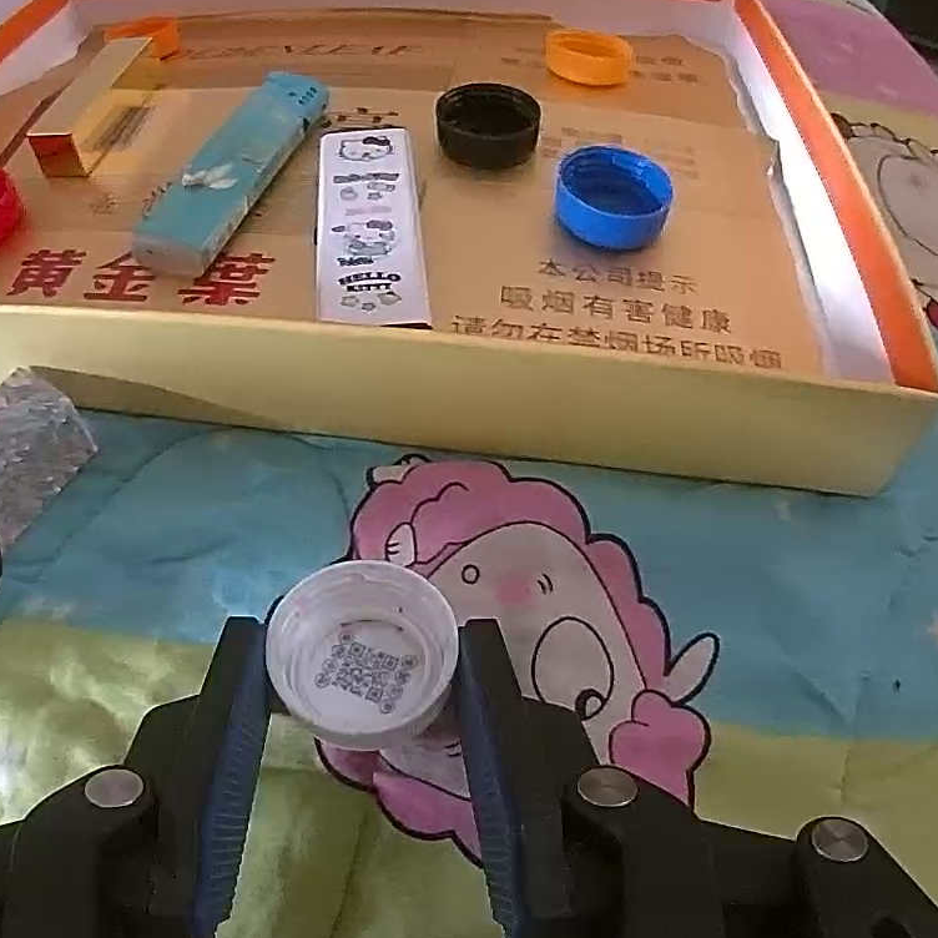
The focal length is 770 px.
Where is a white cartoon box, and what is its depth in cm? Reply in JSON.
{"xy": [371, 225], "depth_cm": 17.9}
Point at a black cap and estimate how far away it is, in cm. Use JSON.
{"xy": [485, 125], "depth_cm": 21.3}
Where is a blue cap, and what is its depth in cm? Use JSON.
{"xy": [610, 196], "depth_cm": 19.4}
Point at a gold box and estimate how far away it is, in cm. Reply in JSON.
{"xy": [99, 125], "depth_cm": 22.3}
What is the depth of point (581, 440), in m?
0.142
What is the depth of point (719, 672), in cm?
12.2
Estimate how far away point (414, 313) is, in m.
0.162
